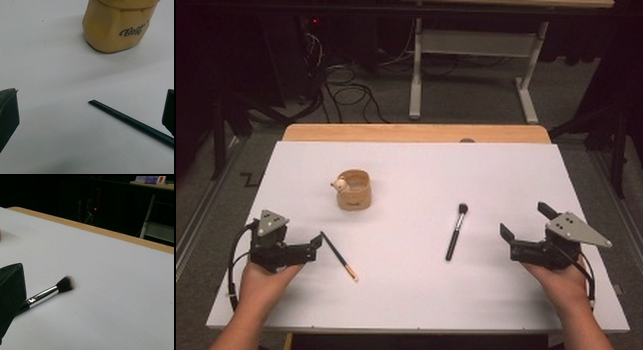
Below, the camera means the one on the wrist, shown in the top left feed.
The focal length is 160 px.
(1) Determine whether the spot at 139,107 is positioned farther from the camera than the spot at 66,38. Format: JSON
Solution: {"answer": false}
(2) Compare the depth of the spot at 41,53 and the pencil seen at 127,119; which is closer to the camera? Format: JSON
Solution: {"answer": "pencil seen at 127,119"}
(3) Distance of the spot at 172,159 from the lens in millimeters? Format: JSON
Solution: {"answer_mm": 138}
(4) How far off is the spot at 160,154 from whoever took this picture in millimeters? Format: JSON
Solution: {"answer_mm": 140}
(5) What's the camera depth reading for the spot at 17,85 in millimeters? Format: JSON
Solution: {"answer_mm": 164}
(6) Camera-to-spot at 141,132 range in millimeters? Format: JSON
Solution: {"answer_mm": 150}
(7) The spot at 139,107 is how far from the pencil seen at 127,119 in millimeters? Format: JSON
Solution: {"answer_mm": 21}
